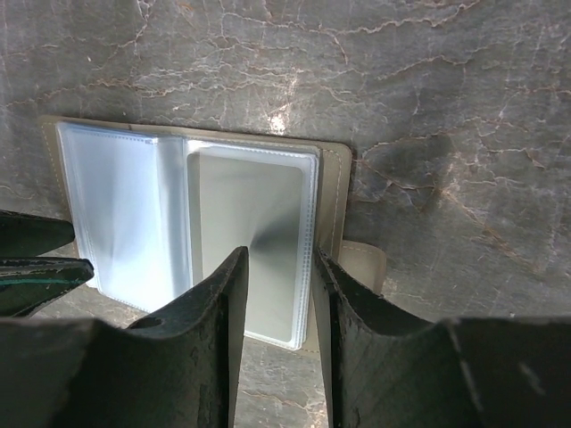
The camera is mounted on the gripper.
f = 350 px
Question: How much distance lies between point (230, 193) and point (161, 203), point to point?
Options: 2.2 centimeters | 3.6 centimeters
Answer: 3.6 centimeters

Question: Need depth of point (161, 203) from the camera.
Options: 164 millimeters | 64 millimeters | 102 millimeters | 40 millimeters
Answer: 164 millimeters

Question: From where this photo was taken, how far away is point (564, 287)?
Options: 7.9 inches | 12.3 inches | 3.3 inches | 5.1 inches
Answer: 5.1 inches

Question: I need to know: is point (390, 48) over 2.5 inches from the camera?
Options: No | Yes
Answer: Yes

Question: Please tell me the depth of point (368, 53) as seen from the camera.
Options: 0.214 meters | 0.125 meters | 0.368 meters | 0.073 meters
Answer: 0.125 meters

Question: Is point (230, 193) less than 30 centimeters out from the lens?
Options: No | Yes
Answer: Yes

